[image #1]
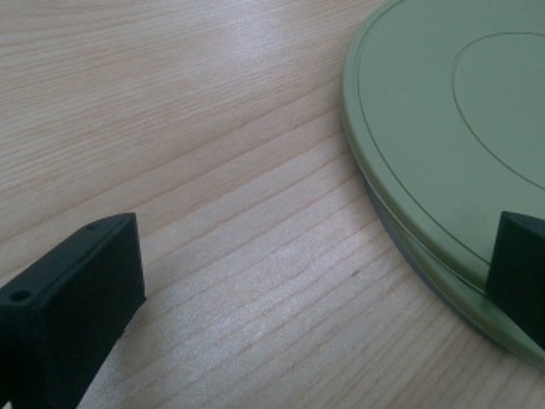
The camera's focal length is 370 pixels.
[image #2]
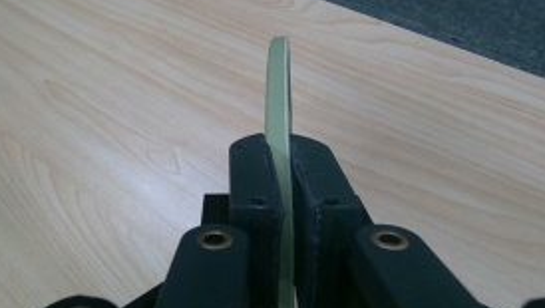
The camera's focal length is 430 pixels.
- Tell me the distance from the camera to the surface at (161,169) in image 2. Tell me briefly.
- Its depth is about 293 mm.
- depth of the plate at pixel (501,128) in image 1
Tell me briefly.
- It's roughly 121 mm from the lens.
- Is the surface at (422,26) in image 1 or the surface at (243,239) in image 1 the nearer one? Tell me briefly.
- The surface at (243,239) in image 1 is nearer.
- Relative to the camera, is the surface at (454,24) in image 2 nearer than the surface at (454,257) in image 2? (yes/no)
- no
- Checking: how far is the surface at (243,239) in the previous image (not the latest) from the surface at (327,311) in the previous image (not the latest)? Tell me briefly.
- approx 34 mm
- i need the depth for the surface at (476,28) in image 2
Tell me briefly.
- Depth: 1075 mm.
